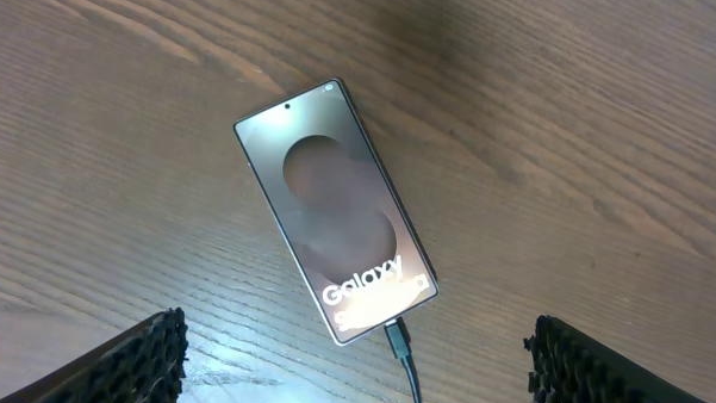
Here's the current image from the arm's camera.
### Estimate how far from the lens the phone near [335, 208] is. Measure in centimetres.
approx. 25.9 centimetres

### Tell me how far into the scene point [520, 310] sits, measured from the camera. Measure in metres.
approx. 0.280 metres

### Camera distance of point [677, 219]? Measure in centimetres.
approx. 29.8 centimetres

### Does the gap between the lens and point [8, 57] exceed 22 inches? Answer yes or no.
no

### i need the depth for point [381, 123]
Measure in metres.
approx. 0.275 metres

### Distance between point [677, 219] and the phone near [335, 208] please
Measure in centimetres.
approx. 27.2 centimetres

